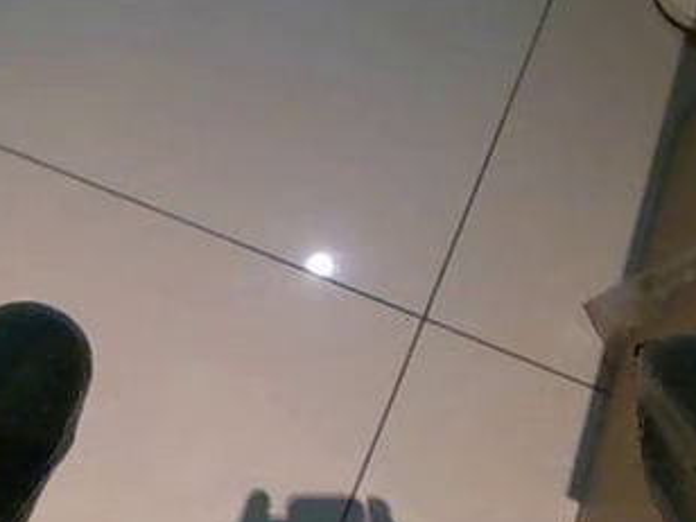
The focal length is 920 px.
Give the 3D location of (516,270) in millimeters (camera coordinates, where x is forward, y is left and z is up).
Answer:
(837, -148, -9)

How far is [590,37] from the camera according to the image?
935 mm

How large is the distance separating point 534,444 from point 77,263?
425 millimetres

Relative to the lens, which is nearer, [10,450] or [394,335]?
[10,450]

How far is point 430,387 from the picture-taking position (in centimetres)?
79.2

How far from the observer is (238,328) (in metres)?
0.797

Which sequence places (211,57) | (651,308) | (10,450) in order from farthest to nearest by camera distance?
(211,57), (651,308), (10,450)

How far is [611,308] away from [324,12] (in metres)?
0.398

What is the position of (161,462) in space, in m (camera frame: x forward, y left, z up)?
(0.745, 0.155, -0.166)

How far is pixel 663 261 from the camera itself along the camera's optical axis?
2.450 feet

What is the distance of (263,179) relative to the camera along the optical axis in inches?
33.56

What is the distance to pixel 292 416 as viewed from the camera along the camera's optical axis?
77.2cm

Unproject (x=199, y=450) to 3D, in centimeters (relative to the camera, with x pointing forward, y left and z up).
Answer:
(75.2, 12.4, -15.8)

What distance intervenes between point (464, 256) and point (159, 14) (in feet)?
1.261

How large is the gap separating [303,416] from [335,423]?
27 millimetres

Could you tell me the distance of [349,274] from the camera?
825 millimetres

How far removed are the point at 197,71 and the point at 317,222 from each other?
0.642ft

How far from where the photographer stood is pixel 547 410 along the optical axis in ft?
2.595

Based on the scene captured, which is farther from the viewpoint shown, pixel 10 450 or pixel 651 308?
pixel 651 308

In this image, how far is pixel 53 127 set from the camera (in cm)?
85.3

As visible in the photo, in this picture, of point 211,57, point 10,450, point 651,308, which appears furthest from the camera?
point 211,57

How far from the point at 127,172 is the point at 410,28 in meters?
0.315

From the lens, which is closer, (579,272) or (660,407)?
(660,407)
